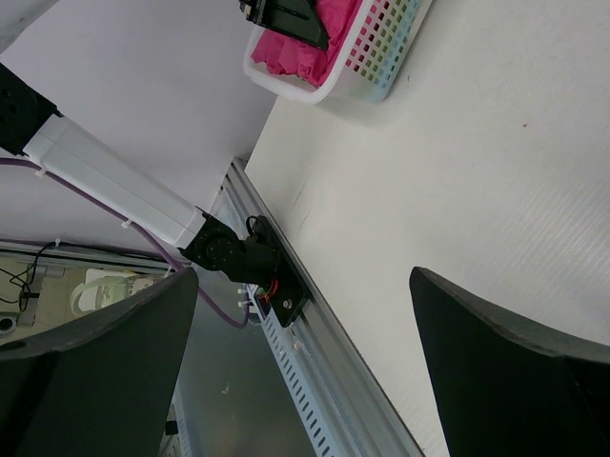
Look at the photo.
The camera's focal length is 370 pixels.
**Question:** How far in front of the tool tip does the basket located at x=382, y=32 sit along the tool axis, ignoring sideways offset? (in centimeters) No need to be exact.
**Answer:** 31

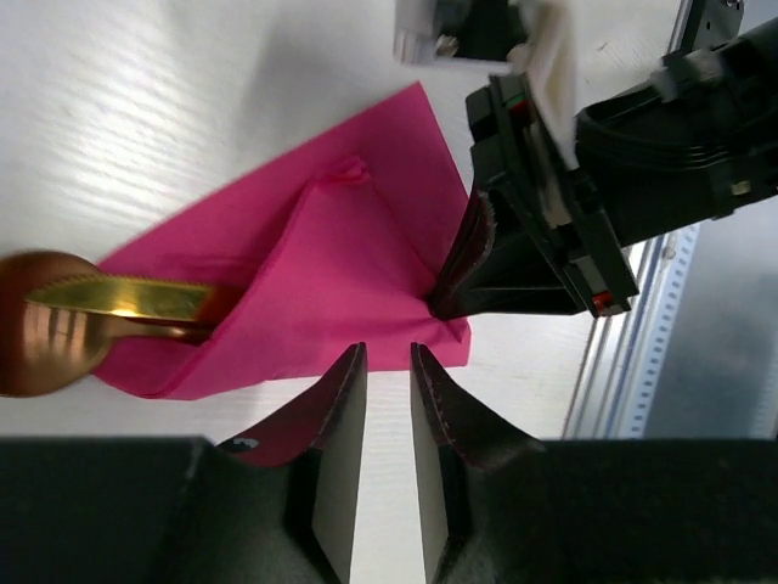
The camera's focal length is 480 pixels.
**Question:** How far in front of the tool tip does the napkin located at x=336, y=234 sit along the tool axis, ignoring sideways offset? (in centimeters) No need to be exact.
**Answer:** 8

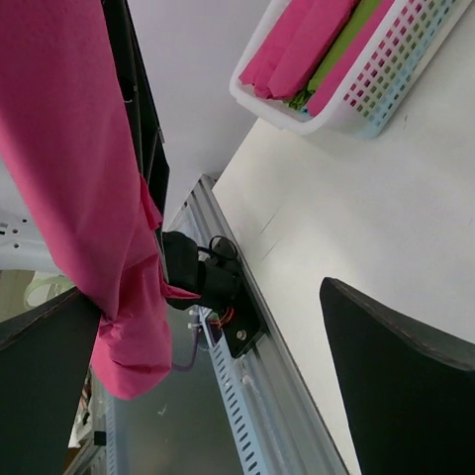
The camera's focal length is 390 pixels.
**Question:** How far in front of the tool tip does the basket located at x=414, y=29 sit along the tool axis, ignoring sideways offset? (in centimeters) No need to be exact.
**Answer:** 30

